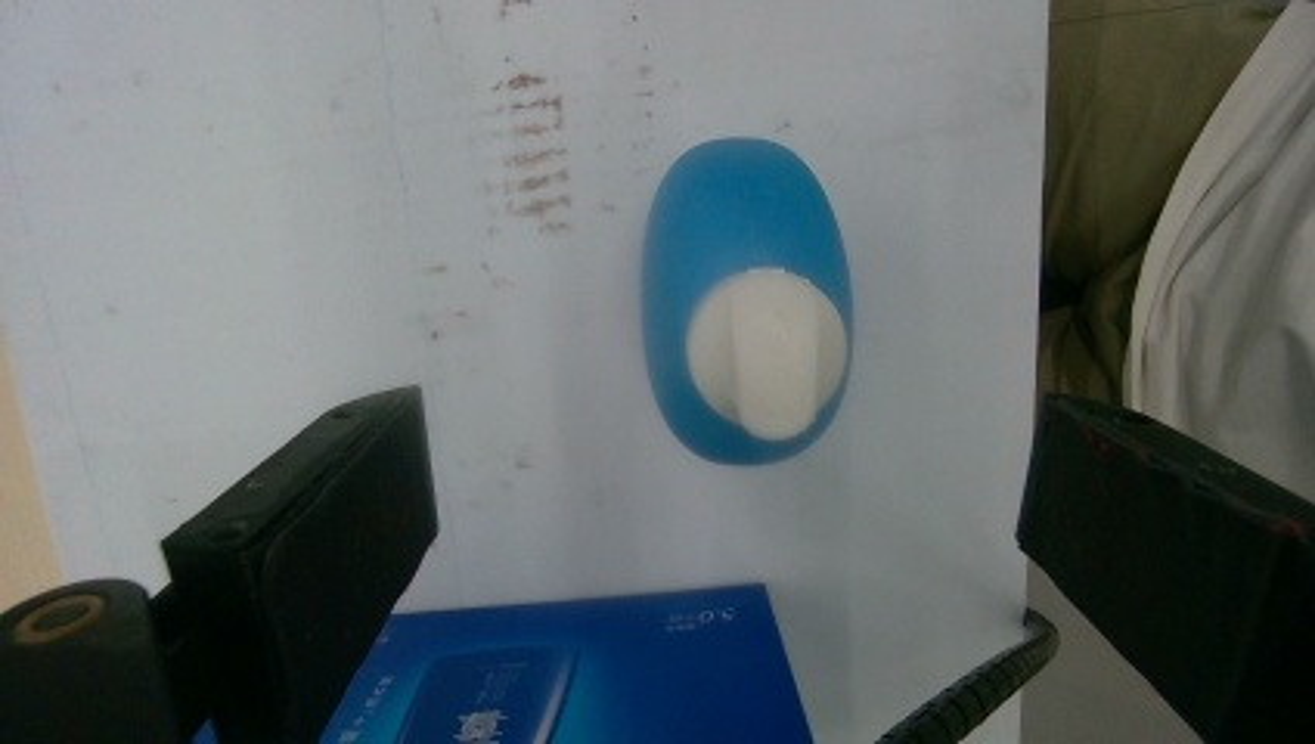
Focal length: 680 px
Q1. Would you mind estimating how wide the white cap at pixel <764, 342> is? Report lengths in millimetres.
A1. 32

